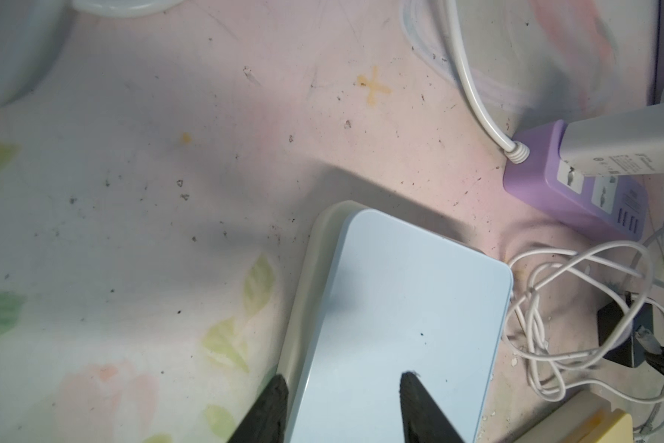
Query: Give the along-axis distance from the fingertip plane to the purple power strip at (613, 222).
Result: Estimated 5.2 in.
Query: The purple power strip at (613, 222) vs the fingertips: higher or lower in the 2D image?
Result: The purple power strip at (613, 222) is higher in the 2D image.
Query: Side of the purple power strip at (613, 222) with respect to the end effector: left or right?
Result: Right, I think.
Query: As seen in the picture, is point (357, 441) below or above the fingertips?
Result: In the picture, point (357, 441) is below the fingertips.
